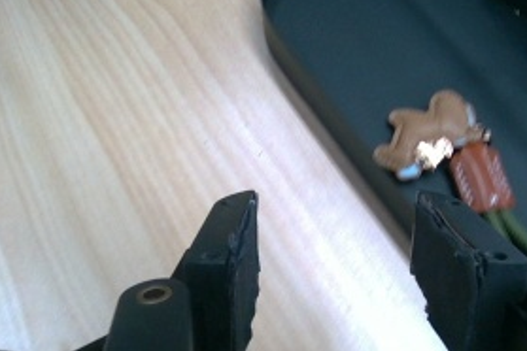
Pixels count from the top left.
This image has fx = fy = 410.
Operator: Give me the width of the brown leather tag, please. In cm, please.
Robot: Close to 2.5 centimetres.
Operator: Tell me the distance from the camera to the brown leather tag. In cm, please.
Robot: Roughly 20.8 centimetres from the viewpoint.
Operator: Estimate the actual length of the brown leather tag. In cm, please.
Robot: Best guess, 3.5 centimetres.
